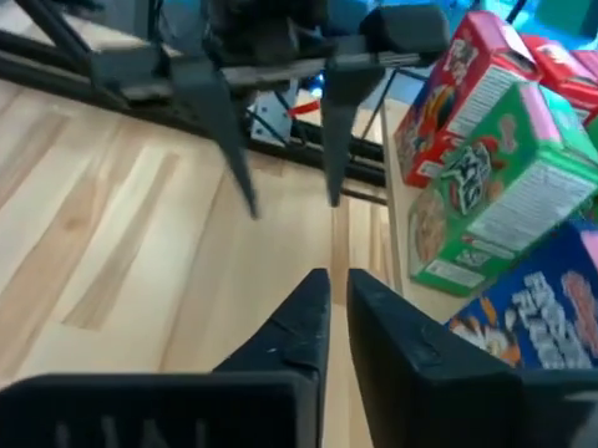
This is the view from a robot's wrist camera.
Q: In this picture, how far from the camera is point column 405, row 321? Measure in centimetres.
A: Around 7.4 centimeters.
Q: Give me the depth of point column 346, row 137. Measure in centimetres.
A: Around 22.4 centimeters.
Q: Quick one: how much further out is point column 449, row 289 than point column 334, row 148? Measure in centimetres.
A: Around 4.9 centimeters.
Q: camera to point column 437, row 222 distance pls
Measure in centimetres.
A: Around 26.8 centimeters.
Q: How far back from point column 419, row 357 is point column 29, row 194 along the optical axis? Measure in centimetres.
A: Around 34.2 centimeters.
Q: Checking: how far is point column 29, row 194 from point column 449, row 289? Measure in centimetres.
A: Around 40.0 centimeters.
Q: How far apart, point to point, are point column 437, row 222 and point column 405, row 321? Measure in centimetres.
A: Around 20.8 centimeters.
